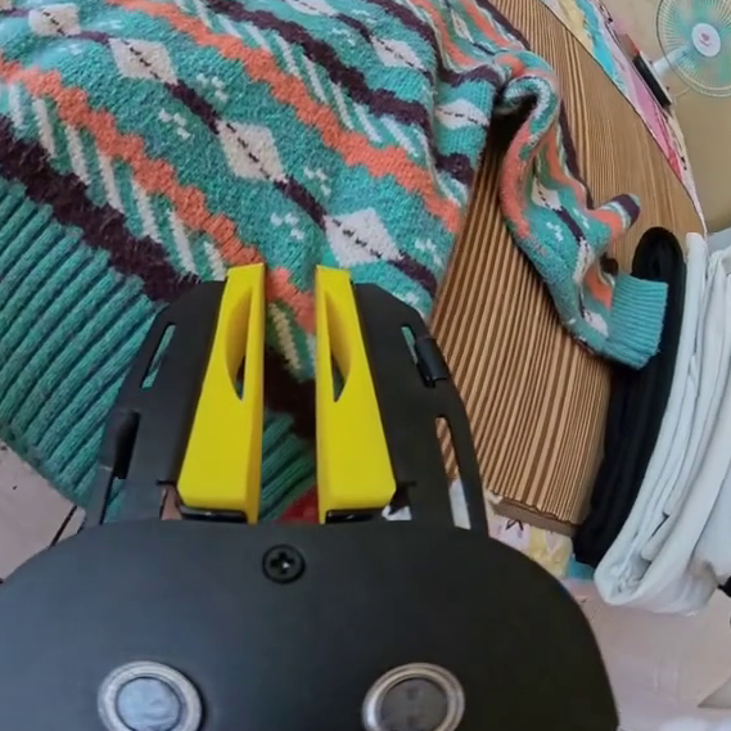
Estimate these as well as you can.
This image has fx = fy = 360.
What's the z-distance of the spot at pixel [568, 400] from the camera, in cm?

32.7 cm

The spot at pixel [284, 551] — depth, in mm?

54 mm

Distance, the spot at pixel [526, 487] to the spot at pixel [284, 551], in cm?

29.1 cm

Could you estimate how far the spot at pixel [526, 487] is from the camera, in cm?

29.3 cm

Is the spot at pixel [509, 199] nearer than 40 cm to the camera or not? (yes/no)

Yes

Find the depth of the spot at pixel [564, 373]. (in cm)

32.5 cm

